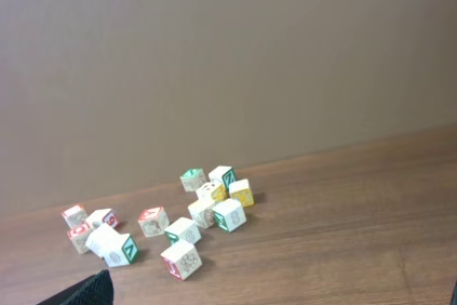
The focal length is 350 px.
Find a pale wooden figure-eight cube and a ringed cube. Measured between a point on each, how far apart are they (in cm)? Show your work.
Pale wooden figure-eight cube: at (228, 211), depth ≈ 46.1 cm
Ringed cube: at (153, 222), depth ≈ 49.6 cm
Gap in the image plane ≈ 11.3 cm
Depth gap = 49.6 - 46.1 = 3.5 cm
Distance = √(gap in the image plane² + depth gap²) = √(11.3² + 3.5²) = 11.8 cm
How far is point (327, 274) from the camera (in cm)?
35.6
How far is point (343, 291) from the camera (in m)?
0.331
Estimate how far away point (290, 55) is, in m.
0.564
